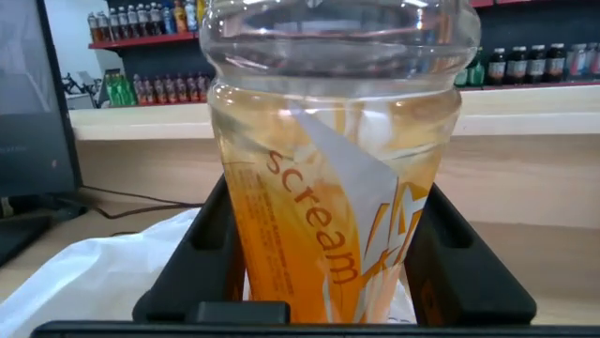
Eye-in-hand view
Query: Tell me how far into the scene the point at (565,283) sits, measured from the camera. (Unit: centimetres) A rough figure will do. Digits only.
Result: 31
Query: Depth estimate for the bag at pixel (103,268), please. (Unit: centimetres) A rough figure will do. Digits only.
Result: 18
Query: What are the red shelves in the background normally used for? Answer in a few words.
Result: Storing or displaying items
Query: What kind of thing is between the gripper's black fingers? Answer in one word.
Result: Bottle
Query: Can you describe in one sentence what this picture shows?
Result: A clear plastic container with orange coloring and the word "scream" on it stands between two black gripper fingers, with a white sheet or bag and a dark screen on a wooden surface and shelves of bottles behind.
